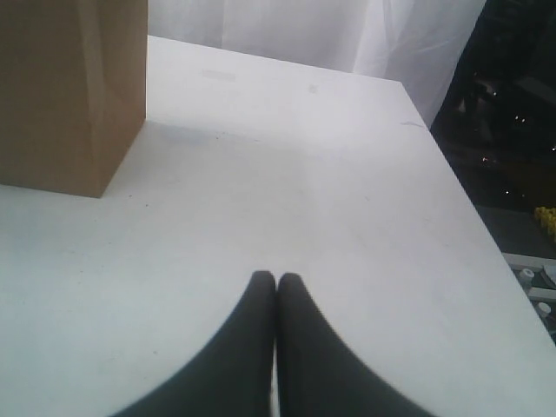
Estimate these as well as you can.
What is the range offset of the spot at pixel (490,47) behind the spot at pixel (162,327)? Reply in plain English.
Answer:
166.8 cm behind.
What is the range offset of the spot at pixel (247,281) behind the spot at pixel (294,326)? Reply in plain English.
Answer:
23.4 cm behind.
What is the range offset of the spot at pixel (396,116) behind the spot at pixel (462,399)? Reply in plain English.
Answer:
33.5 cm behind.
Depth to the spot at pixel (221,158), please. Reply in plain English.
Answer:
Somewhere near 44.9 cm.
